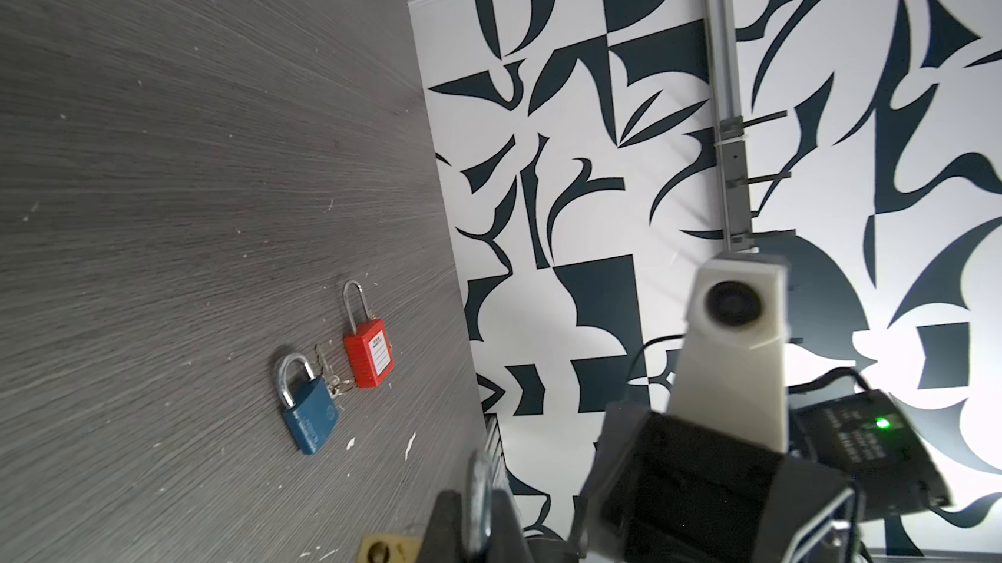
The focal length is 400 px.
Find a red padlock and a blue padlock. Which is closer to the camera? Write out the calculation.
Red padlock: at (366, 345), depth ≈ 33.5 cm
Blue padlock: at (310, 416), depth ≈ 26.7 cm
Compare the depths: 26.7 < 33.5
Closer: blue padlock
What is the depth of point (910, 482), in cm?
19.3
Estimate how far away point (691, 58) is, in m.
0.595
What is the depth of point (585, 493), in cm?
13.8
